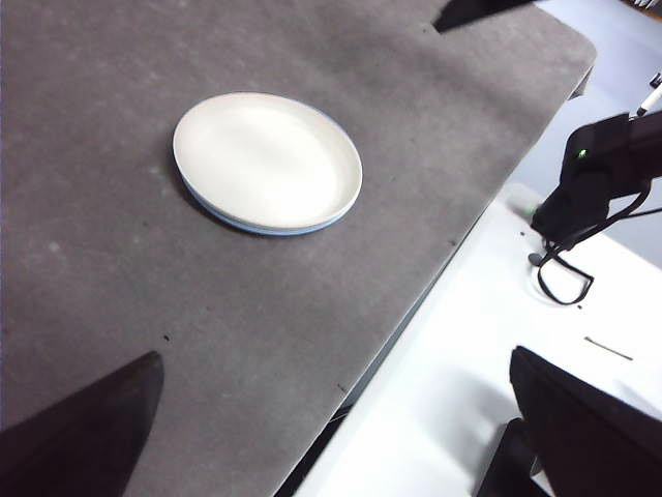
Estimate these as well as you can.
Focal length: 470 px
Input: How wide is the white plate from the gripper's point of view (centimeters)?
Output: 20.1 cm
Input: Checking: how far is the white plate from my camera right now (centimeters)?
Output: 53.1 cm
